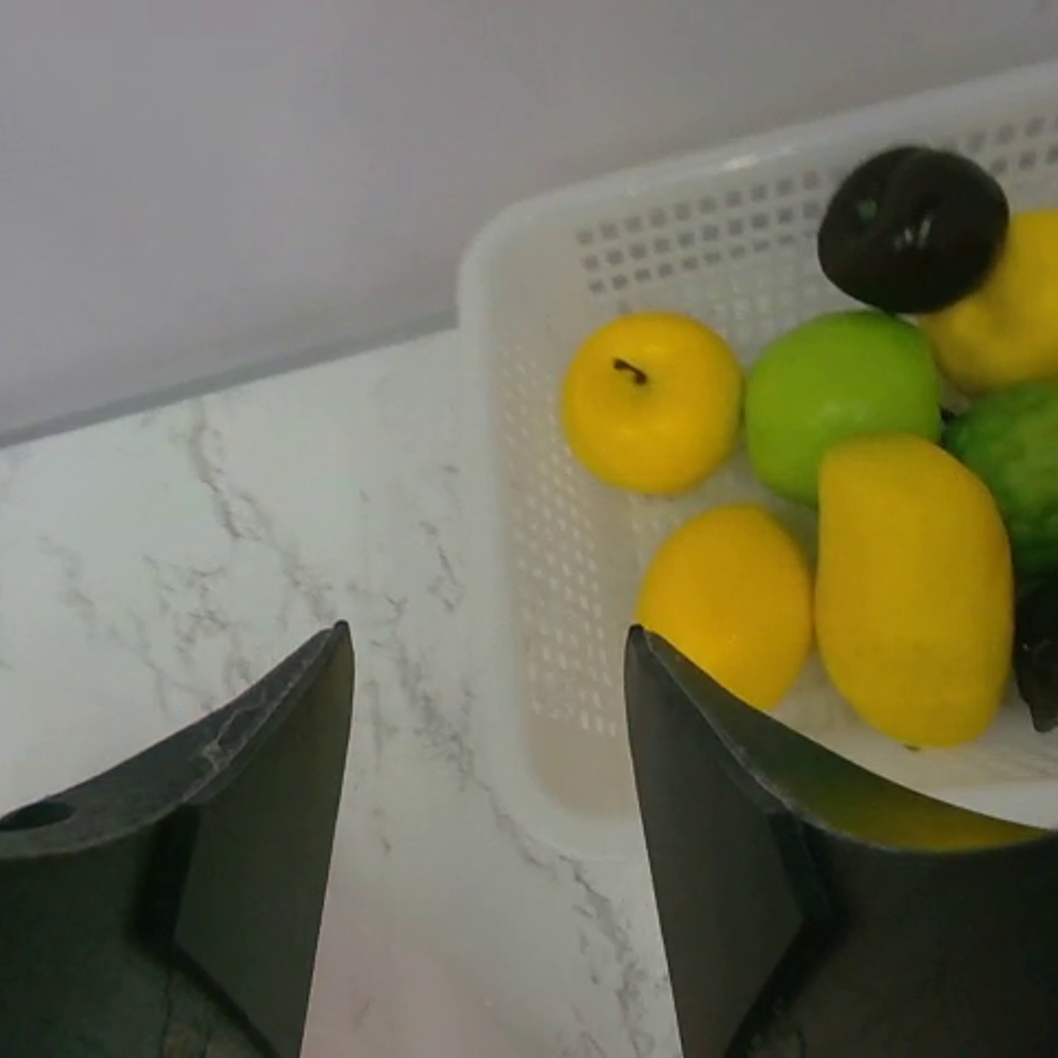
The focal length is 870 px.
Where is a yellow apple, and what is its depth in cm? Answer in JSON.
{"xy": [649, 402], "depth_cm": 34.9}
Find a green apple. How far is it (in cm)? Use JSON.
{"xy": [849, 373], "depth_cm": 32.5}
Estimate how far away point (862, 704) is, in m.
0.305
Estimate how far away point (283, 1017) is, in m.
0.103
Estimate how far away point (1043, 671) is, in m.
0.300
